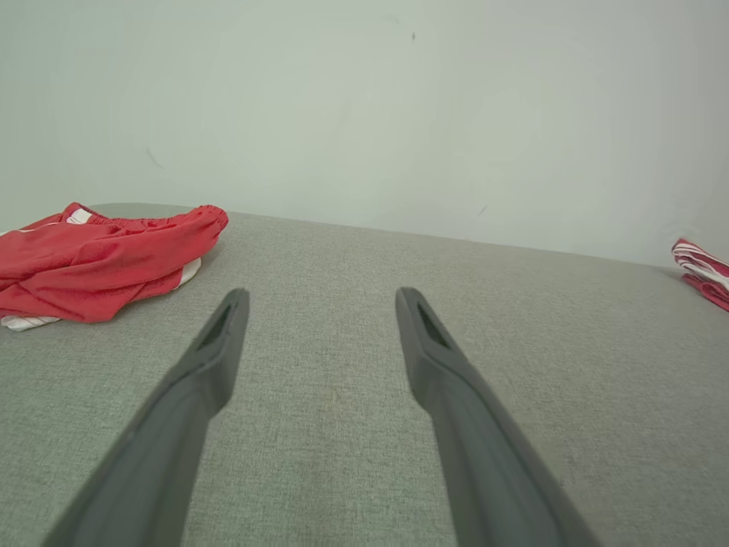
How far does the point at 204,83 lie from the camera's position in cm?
51.0

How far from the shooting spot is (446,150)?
1.943 feet

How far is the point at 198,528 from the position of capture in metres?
0.157

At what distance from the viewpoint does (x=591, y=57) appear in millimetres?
550

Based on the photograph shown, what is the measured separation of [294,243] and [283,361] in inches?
6.63

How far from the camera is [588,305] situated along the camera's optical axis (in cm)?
37.4

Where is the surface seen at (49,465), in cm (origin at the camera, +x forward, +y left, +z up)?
(16.1, 15.3, -9.5)

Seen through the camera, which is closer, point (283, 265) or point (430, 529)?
point (430, 529)

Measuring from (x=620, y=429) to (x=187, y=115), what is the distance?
611 millimetres

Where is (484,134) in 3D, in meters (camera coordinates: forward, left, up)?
(0.586, -0.180, 0.213)

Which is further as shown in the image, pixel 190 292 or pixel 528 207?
pixel 528 207

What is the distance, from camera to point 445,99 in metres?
0.557

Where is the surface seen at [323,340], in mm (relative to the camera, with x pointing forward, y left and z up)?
(258, 30, -46)

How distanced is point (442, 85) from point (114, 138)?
51.0 centimetres

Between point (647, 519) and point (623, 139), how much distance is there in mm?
586

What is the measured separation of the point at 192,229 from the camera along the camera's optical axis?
0.275 meters

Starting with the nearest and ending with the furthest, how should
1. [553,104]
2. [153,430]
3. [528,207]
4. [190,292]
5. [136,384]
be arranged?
[153,430] < [136,384] < [190,292] < [553,104] < [528,207]

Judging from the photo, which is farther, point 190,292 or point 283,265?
point 283,265

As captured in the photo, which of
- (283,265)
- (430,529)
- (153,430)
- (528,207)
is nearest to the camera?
(153,430)

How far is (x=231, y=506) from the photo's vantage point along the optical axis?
167mm

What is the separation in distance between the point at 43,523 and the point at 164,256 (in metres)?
0.165

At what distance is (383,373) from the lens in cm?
24.4

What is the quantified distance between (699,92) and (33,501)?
87.2 cm
